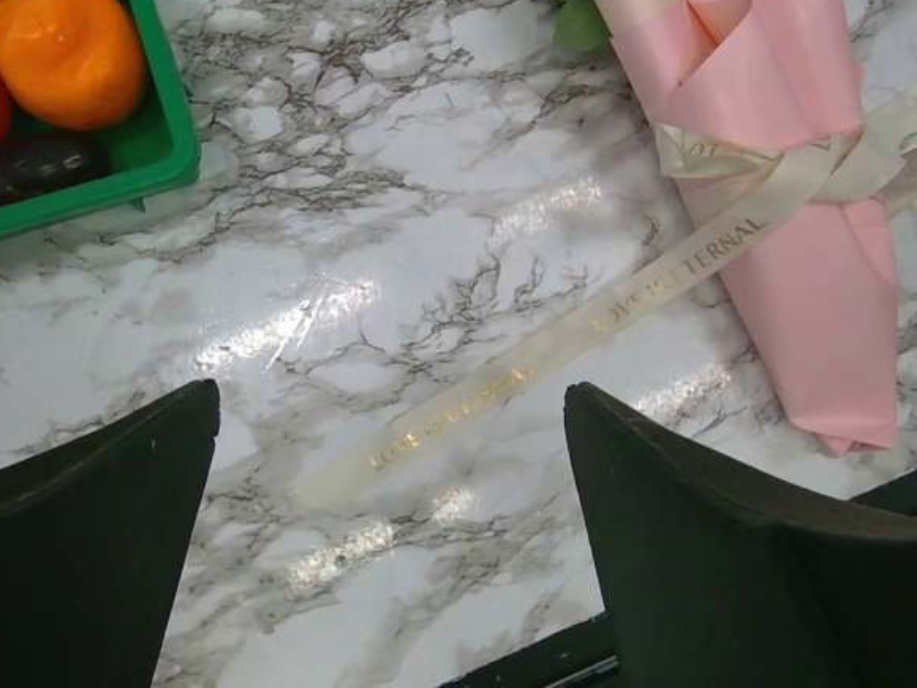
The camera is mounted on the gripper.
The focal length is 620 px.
<question>Suppose the picture is rotated 270 degrees clockwise. Is the pink paper at (732, 46) then in the bottom or top half?</question>
<answer>top</answer>
<question>If the image were mistakenly rotated 180 degrees, which side of centre would the cream ribbon at (764, 189) land on, right or left?</question>
<answer>left</answer>
